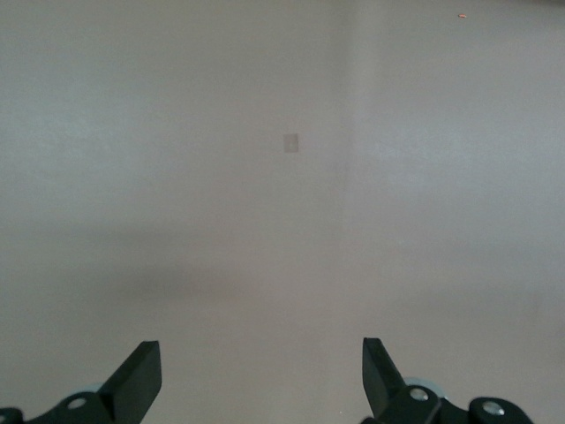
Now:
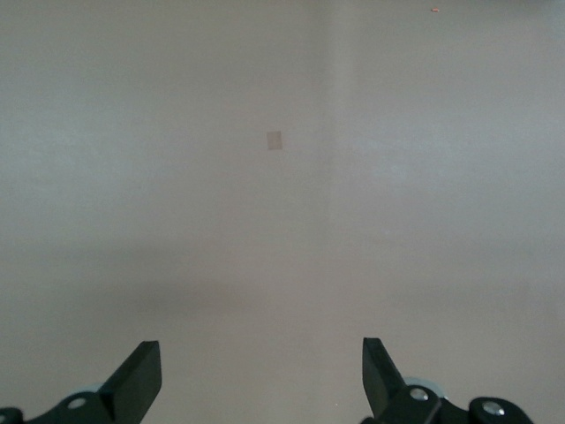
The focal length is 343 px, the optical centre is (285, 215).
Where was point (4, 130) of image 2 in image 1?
[14, 120]
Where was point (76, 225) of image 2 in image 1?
[84, 221]
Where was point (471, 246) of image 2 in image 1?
[485, 260]
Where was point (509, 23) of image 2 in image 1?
[538, 33]
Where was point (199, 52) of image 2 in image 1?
[218, 48]
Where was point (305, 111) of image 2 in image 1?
[323, 115]
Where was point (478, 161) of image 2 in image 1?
[498, 173]
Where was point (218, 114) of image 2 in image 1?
[234, 113]
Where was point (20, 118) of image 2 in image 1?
[31, 108]
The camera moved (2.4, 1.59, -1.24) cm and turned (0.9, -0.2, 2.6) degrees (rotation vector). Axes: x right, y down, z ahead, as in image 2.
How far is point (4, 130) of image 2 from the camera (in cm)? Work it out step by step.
Same point in image 1: (14, 120)
Lens distortion: small
Without the rotation = (14, 120) rotated by (-0.9, 0.2, -2.6) degrees = (13, 138)
Disparity in x = 13 - 4 = 9 px, too small to triangulate
Depth by eye ≈ 55.0 cm
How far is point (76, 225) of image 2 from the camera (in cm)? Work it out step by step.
Same point in image 1: (84, 221)
Lens distortion: small
Without the rotation = (84, 221) rotated by (-0.9, 0.2, -2.6) degrees = (86, 235)
Disparity in x = 86 - 76 = 10 px
Pixels from centre = 86 - 285 = -199 px
Depth = (focal length × move right - pixels from centre × move ahead) / disparity = (343 × 2.4 - (-199) × (-1.24)) / 10 = (823.2 - 246.76) / 10 = 576.44 / 10 = 57.6 cm
